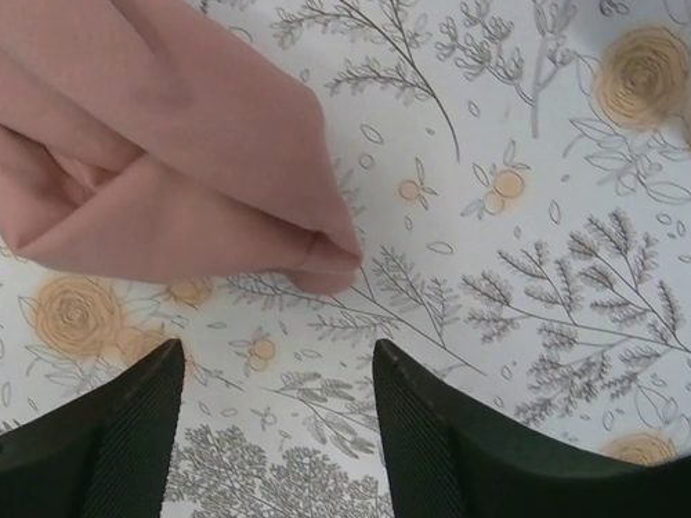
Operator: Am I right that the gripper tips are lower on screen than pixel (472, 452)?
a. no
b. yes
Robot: a
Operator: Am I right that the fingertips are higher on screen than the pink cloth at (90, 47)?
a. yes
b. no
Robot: b
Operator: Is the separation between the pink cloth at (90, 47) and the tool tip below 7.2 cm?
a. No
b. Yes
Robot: a
